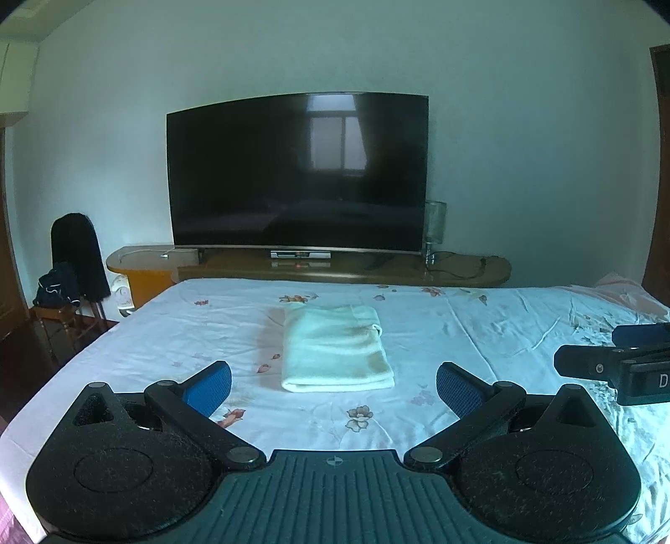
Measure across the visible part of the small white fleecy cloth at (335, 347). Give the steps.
Actual size ~ 18.7 cm
Opposite edges: (283, 347), (382, 347)
Size in pixels = 382 - 283 = 99 px
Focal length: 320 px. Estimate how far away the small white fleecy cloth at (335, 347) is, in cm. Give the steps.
Depth = focal length * actual size / size in pixels = 320 * 18.7 / 99 = 60.4 cm
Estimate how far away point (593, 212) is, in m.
1.318
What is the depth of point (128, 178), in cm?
152.9
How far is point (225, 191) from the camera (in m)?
1.288
